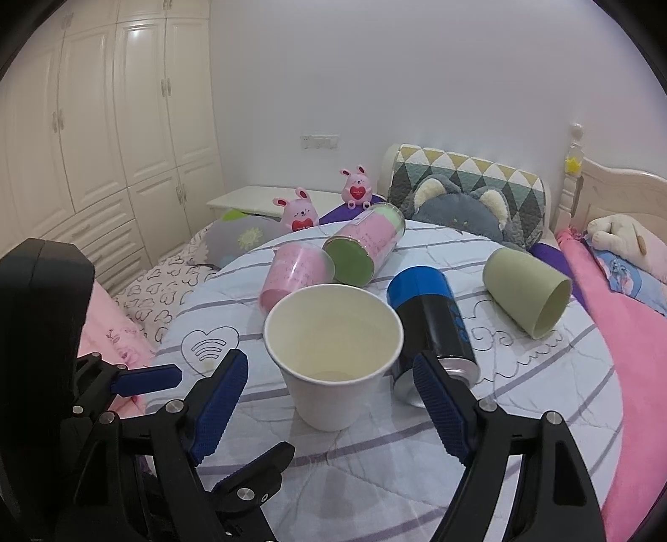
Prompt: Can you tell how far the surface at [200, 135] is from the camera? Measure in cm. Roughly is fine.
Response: about 159 cm

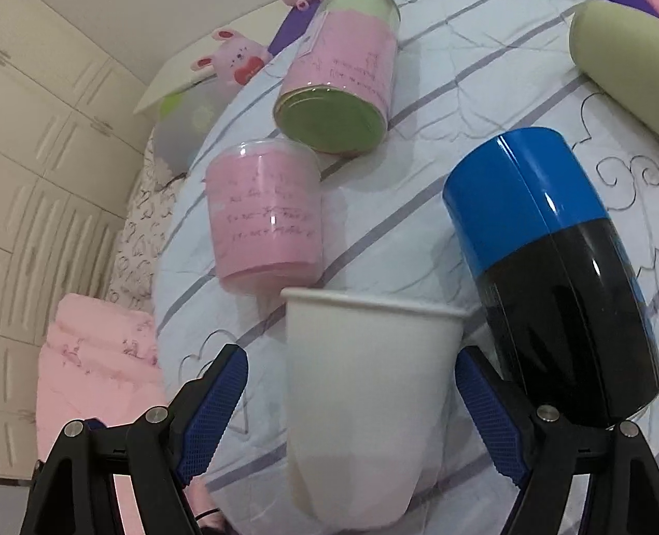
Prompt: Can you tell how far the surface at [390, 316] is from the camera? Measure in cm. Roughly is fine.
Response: about 10 cm

